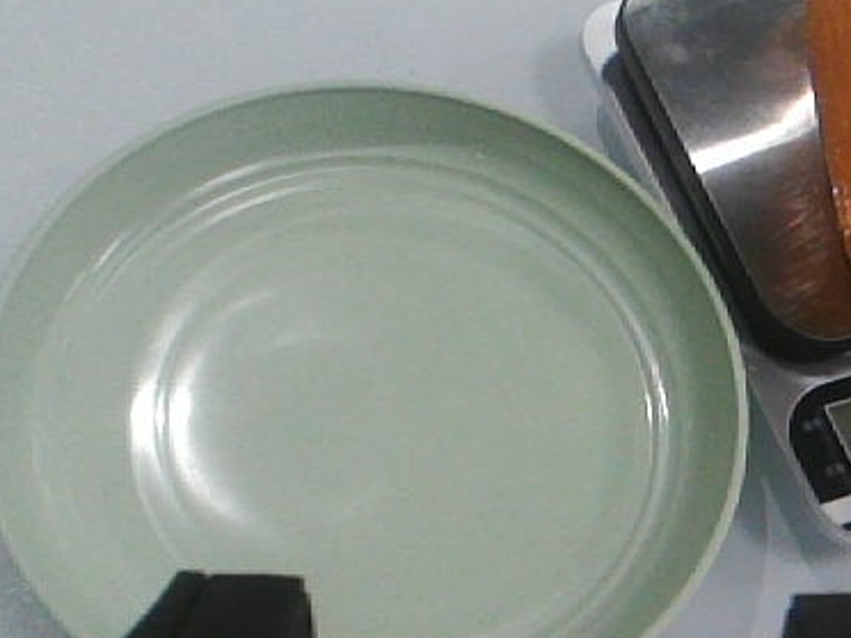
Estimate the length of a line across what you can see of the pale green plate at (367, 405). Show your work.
Actual span: about 19.5 cm
Opposite edges: (18, 270), (712, 550)
Span in pixels = sqrt((712 - 18)^2 + (550 - 270)^2) = 748 px
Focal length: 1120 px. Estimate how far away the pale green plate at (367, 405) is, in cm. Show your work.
Distance = focal length * actual span / span in pixels = 1120 * 19.5 / 748 = 29.2 cm
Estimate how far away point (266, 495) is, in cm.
30.0
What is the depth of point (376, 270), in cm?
33.7
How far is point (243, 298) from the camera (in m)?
0.325
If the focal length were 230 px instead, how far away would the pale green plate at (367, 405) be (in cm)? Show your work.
Distance = focal length * actual span / span in pixels = 230 * 19.5 / 748 = 6.0 cm
